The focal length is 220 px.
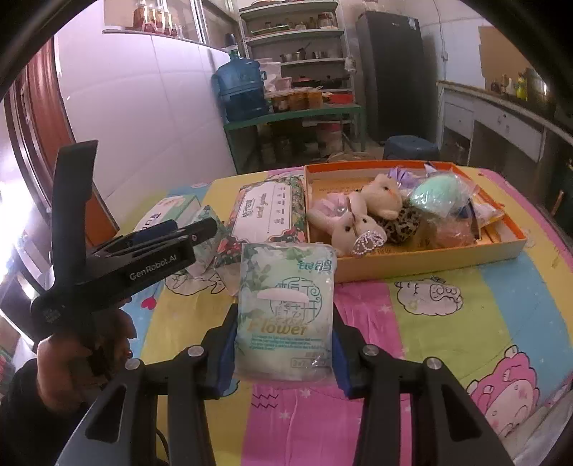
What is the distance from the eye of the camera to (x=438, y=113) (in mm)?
1528

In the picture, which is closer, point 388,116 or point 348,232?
point 348,232

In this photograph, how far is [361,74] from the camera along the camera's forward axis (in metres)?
1.73

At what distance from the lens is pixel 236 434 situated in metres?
0.12

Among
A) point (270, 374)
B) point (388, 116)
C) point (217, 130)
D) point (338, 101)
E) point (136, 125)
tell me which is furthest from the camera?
point (388, 116)

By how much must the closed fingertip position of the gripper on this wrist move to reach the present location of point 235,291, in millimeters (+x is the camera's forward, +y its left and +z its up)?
(88, 49, -6)

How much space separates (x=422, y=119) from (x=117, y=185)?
255.1 centimetres

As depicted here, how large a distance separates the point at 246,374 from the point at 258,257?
59 millimetres

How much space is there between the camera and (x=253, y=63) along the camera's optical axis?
2.969 feet

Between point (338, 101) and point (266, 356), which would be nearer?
point (266, 356)

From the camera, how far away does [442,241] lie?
188mm

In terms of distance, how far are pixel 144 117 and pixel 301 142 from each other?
165.8 centimetres

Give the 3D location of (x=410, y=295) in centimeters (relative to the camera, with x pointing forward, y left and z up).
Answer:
(18.1, -12.1, -4.3)

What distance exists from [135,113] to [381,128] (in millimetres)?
2145

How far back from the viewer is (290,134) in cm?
186.0

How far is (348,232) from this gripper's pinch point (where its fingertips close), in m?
0.10

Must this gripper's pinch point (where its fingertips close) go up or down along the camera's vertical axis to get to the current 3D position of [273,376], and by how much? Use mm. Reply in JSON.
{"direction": "down", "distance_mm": 23}

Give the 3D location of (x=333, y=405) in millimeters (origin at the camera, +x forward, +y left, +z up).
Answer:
(132, -38, -116)

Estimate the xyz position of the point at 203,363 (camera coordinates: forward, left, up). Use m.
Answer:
(0.073, 0.031, -0.043)

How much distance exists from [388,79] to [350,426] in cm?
237.6

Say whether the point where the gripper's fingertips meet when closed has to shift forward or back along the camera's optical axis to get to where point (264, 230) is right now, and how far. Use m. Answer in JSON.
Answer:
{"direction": "forward", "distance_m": 0.071}

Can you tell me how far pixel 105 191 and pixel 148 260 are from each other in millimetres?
470

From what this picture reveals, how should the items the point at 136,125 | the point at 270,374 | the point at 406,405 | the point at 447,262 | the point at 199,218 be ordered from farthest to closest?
the point at 136,125
the point at 199,218
the point at 447,262
the point at 406,405
the point at 270,374

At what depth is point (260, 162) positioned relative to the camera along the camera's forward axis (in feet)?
6.22

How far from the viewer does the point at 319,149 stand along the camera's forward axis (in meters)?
1.77

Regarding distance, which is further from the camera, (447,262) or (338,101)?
(338,101)

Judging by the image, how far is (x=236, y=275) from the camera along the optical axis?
19.9cm
